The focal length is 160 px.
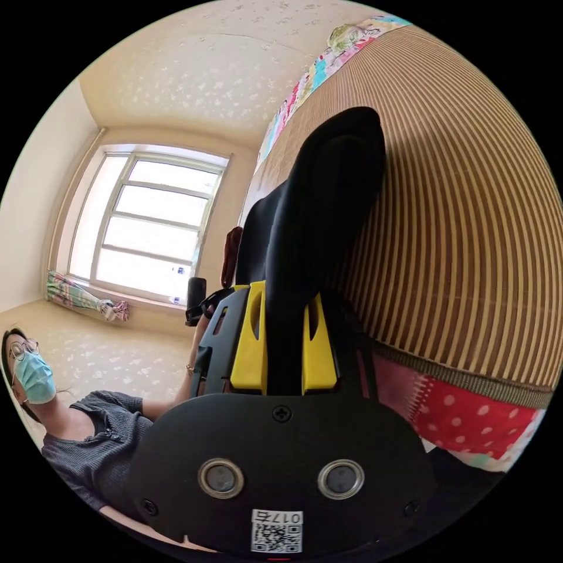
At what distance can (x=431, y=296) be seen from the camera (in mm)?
78

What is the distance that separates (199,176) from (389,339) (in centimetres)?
235.2

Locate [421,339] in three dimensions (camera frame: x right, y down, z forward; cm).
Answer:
(8.7, 3.3, 7.9)

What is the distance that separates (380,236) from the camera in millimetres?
119

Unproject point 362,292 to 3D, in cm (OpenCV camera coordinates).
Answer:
(6.7, 0.5, 12.9)

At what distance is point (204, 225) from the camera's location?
1.635 meters

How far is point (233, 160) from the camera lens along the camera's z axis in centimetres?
154.0

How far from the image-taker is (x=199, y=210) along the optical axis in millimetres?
1717

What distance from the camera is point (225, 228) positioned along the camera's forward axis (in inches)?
66.11

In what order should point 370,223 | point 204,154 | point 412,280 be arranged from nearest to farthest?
point 412,280
point 370,223
point 204,154

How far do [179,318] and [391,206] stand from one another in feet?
6.814

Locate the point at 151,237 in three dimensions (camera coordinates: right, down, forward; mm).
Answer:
(-1583, -591, 1559)

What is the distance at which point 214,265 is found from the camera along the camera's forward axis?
1708 millimetres

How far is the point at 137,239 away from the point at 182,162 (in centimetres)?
110.0

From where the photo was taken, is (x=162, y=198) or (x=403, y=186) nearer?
(x=403, y=186)

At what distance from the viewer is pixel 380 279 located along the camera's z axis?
0.377ft

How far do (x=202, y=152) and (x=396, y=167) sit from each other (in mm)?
2186

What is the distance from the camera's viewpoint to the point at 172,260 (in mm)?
1685

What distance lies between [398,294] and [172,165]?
2.532 m

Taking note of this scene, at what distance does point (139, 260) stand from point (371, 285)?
7.606ft

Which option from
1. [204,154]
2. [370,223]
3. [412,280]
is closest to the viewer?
[412,280]

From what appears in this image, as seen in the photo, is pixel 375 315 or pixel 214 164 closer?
pixel 375 315

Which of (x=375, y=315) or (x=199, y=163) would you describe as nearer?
(x=375, y=315)
